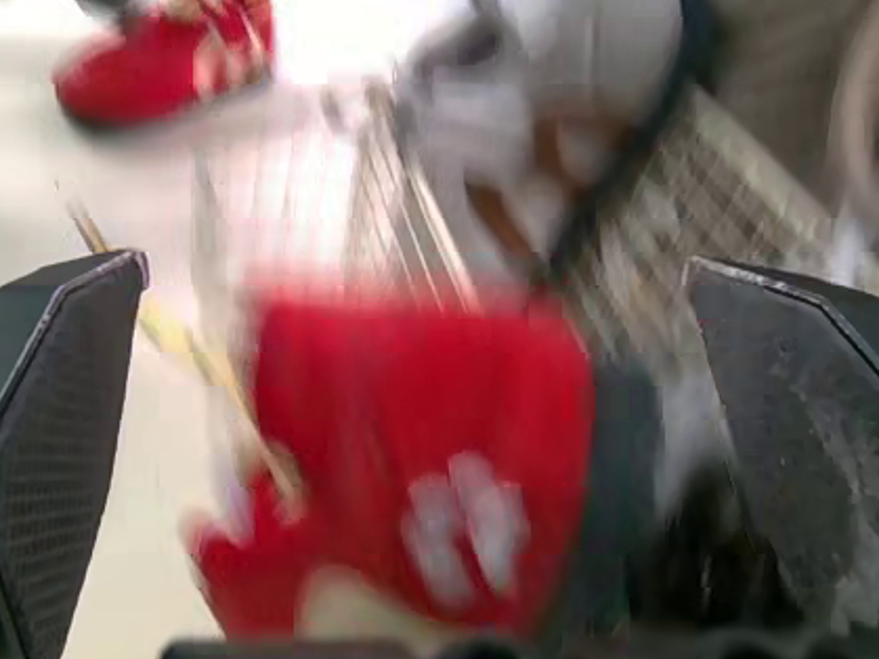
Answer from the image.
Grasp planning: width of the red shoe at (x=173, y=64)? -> about 6.2 cm
